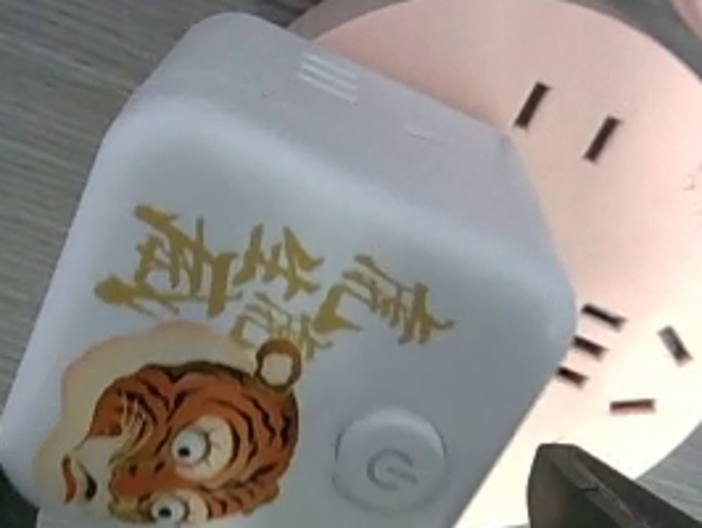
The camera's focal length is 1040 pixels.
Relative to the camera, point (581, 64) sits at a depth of 16.4 cm.
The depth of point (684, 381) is 18.4 cm.
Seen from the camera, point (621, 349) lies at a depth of 18.2 cm.
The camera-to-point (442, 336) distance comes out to 11.6 cm.
